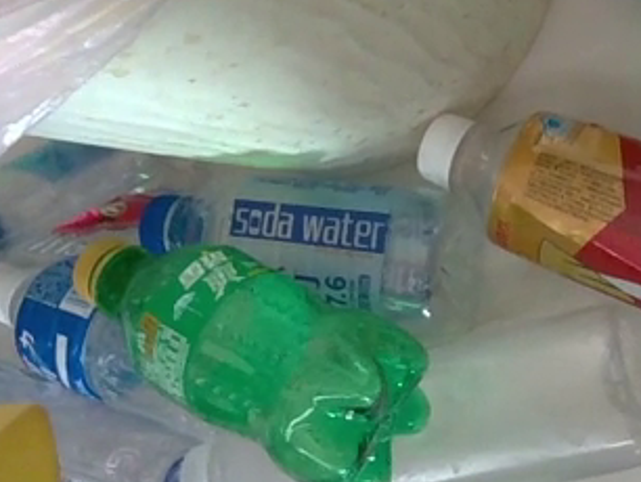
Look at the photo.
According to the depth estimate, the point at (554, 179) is 28.8 cm from the camera.
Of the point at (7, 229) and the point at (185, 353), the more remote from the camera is the point at (7, 229).
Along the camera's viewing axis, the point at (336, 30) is 23.5 cm out.
